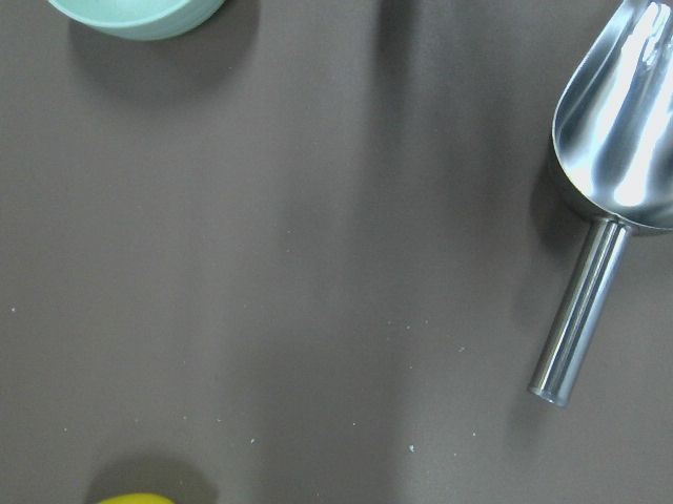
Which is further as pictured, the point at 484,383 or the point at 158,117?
the point at 158,117

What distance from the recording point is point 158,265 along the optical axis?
31.5 cm

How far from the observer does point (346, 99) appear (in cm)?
30.5

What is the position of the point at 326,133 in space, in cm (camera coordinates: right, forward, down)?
(-0.7, 30.6, -7.3)

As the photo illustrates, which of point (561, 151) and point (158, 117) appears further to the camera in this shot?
point (158, 117)

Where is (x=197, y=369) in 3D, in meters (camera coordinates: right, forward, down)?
(-0.089, 0.307, 0.075)

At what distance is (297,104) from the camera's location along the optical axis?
31.0 centimetres

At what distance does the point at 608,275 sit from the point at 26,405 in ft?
1.180

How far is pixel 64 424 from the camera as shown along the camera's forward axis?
1.040ft

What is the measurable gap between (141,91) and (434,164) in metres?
0.200

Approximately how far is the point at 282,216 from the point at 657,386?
238 mm

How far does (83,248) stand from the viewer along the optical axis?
1.060ft

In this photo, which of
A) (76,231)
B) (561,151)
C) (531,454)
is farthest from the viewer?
(76,231)

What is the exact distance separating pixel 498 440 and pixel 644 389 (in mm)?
85

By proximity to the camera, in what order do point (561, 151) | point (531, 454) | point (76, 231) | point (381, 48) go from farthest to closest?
point (76, 231) → point (381, 48) → point (531, 454) → point (561, 151)

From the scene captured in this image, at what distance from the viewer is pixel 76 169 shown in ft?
1.075

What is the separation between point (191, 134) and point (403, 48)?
0.146 meters

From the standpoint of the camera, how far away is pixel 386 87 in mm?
302

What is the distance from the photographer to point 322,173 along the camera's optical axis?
30.4 cm

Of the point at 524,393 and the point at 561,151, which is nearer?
the point at 561,151

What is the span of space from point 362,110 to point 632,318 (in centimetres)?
19.9

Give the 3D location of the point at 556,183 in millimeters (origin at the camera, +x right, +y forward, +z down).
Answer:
(116, 257, -36)

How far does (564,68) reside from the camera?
28.8cm
